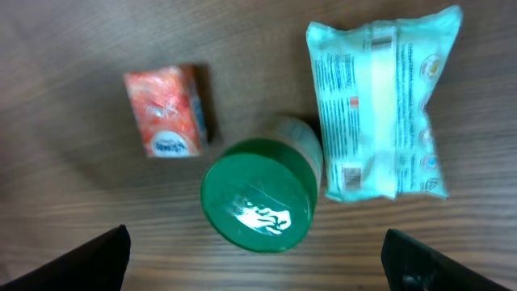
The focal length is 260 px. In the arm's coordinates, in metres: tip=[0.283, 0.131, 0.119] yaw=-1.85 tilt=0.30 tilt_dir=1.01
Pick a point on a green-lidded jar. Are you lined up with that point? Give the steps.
Green-lidded jar: at (261, 182)
Spot straight below the gripper: (281, 184)
Gap right in the image ≈ -0.010 m
Gap up in the image ≈ 0.000 m
Image right, in the arm's axes = (cos(yaw), sin(yaw)) = (cos(-1.85), sin(-1.85)) = (-0.276, -0.961)
Image up, in the arm's axes = (-sin(yaw), cos(yaw)) = (0.961, -0.276)
Move = gap right · image right + gap up · image up = -0.010 · (-0.276, -0.961) + 0.000 · (0.961, -0.276) = (0.003, 0.010) m
Target = tip + move = (0.283, 0.131) + (0.003, 0.010) = (0.286, 0.141) m
Distance to move = √(0.003² + 0.010²) = 0.010 m
Lined up (within 0.02 m)? 0.010 < 0.02, so yes
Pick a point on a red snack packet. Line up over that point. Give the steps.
Red snack packet: at (164, 98)
Spot straight below the gripper: (281, 184)
Gap right in the image ≈ -0.105 m
Gap up in the image ≈ 0.030 m
Image right, in the arm's axes = (cos(yaw), sin(yaw)) = (cos(-1.85), sin(-1.85)) = (-0.276, -0.961)
Image up, in the arm's axes = (-sin(yaw), cos(yaw)) = (0.961, -0.276)
Move = gap right · image right + gap up · image up = -0.105 · (-0.276, -0.961) + 0.030 · (0.961, -0.276) = (0.058, 0.093) m
Target = tip + move = (0.283, 0.131) + (0.058, 0.093) = (0.341, 0.224) m
Distance to move = √(0.058² + 0.093²) = 0.110 m
Lined up before moving (within 0.02 m)? 0.110 ≥ 0.02, so no
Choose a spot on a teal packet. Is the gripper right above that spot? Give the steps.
Teal packet: at (377, 61)
Spot straight below the gripper: (281, 184)
Gap right in the image ≈ 0.043 m
Gap up in the image ≈ 0.060 m
Image right, in the arm's axes = (cos(yaw), sin(yaw)) = (cos(-1.85), sin(-1.85)) = (-0.276, -0.961)
Image up, in the arm's axes = (-sin(yaw), cos(yaw)) = (0.961, -0.276)
Move = gap right · image right + gap up · image up = 0.043 · (-0.276, -0.961) + 0.060 · (0.961, -0.276) = (0.046, -0.058) m
Target = tip + move = (0.283, 0.131) + (0.046, -0.058) = (0.329, 0.073) m
Distance to move = √(0.046² + (-0.058)²) = 0.074 m
Lined up (within 0.02 m)? 0.074 ≥ 0.02, so no
